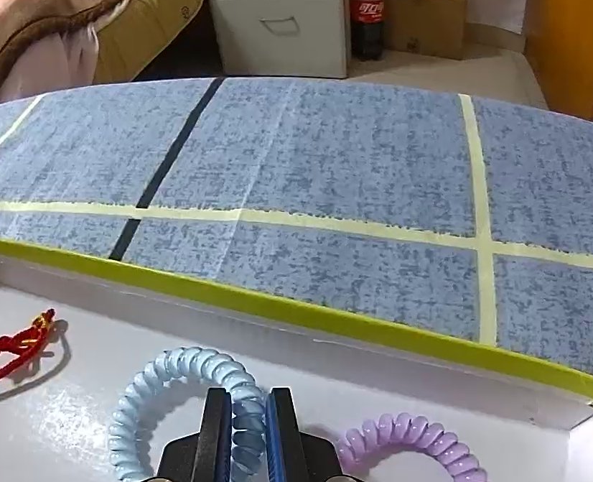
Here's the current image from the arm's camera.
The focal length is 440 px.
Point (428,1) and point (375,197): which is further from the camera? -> point (428,1)
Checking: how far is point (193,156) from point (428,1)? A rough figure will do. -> 1321 mm
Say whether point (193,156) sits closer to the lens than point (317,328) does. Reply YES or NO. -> NO
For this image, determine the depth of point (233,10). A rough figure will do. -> 1146 mm
